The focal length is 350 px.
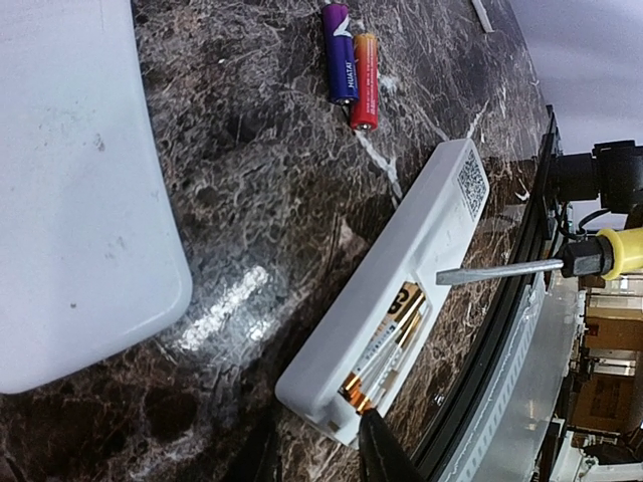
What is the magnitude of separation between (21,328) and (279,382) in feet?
0.25

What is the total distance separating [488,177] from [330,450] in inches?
8.12

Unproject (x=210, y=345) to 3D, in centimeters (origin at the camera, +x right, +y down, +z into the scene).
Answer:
(-2.9, 2.9, 9.0)

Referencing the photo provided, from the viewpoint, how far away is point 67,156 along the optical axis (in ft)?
0.17

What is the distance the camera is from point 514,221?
266 millimetres

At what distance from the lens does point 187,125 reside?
0.283 ft

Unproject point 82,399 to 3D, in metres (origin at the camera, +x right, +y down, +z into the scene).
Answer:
(-0.057, 0.039, 0.066)

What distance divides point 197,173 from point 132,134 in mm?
29

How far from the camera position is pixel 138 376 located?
0.08 metres

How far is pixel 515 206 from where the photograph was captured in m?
0.27

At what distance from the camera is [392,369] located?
0.364ft

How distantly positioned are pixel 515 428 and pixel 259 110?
1.329 ft

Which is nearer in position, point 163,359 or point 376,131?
point 163,359

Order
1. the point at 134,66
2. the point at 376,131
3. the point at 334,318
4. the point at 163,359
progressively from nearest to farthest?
the point at 134,66 → the point at 163,359 → the point at 334,318 → the point at 376,131

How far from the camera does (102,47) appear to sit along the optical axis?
5.5 centimetres

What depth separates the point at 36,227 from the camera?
4.8 centimetres

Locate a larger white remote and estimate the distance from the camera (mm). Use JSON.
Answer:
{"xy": [71, 180], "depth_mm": 53}
